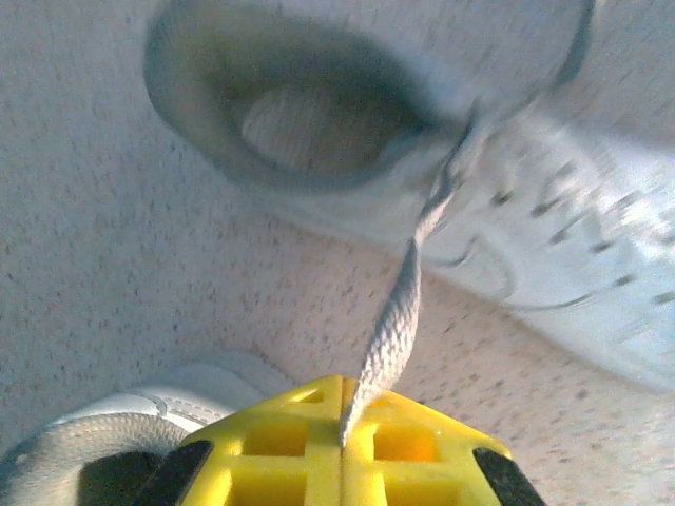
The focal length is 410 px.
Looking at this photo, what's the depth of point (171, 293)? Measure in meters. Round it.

around 0.24 meters

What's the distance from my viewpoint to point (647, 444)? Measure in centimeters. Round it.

around 18 centimeters

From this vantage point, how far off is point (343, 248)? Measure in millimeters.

around 224 millimeters

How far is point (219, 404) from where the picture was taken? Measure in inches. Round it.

around 6 inches

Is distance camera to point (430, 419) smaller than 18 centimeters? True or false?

true

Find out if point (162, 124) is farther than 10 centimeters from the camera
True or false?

true

